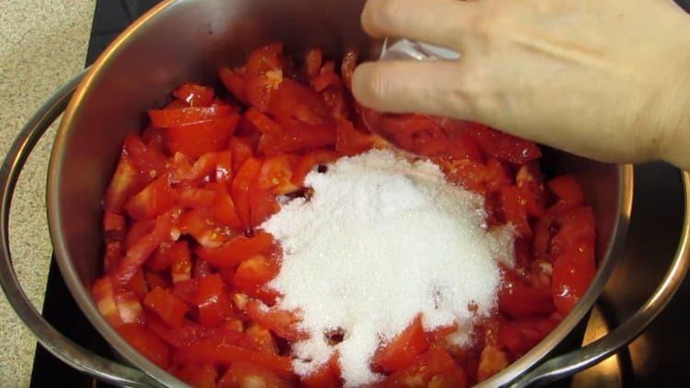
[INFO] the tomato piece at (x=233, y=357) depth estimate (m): 0.438
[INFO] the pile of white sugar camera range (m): 0.457
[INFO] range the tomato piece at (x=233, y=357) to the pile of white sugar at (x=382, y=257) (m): 0.076
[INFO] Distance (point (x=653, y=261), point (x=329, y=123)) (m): 0.161
